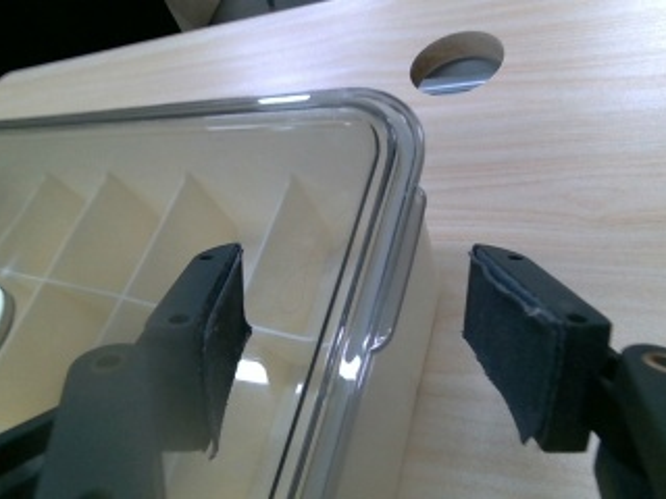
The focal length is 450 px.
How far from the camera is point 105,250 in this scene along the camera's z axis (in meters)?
0.223

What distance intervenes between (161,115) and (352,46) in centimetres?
15.6

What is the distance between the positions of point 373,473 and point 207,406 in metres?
0.076

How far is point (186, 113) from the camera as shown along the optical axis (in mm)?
173

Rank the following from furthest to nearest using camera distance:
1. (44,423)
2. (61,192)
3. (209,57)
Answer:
(209,57)
(61,192)
(44,423)

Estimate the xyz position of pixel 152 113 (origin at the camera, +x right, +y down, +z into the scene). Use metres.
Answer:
(-0.074, -0.056, 0.182)

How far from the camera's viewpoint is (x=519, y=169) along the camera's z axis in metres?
0.201

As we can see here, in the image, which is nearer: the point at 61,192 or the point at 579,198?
the point at 579,198

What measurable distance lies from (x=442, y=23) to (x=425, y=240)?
17.5cm

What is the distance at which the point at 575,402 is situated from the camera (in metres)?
0.074

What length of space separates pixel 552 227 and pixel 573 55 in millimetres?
97

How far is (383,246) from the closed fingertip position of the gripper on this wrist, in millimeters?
11

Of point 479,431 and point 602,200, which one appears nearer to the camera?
point 479,431

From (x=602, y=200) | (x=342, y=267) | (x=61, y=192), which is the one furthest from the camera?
(x=61, y=192)

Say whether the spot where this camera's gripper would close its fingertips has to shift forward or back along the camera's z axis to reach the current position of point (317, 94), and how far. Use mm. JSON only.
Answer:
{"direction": "forward", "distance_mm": 36}

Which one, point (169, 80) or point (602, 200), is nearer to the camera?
point (602, 200)

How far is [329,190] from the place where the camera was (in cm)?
17.8

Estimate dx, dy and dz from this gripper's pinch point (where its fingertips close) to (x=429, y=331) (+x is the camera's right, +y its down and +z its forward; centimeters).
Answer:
(3.3, 2.5, 6.3)

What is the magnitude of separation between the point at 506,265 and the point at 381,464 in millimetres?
79

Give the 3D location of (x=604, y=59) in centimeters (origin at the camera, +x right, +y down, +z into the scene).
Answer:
(12.5, -8.8, 21.2)

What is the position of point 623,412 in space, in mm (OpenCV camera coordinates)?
(41, 23, 65)

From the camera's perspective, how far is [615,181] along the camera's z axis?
0.182 metres

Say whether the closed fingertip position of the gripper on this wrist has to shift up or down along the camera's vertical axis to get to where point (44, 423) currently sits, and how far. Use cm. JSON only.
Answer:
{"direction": "down", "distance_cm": 1.8}

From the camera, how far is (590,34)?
22.3 centimetres

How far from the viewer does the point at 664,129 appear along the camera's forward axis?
0.185 meters

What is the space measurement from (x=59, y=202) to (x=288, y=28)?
19.8 centimetres

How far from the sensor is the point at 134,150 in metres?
0.201
